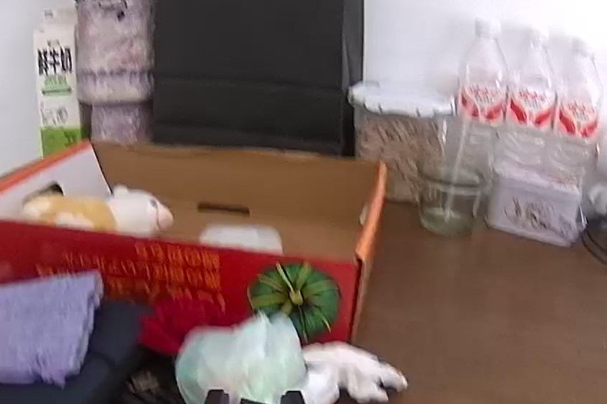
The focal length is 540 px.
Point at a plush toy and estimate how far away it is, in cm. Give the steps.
Position in the image: (130, 210)
Edges: (28, 199), (172, 216)
Size in the image = √((172 - 28)² + (216 - 199)²) = 145 px
True size ≈ 13.1 cm
Depth = focal length · true size / size in the image = 540 · 13.1 / 145 = 48.8 cm
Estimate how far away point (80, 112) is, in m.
0.749
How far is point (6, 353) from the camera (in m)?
0.280
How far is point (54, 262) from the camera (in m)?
0.379
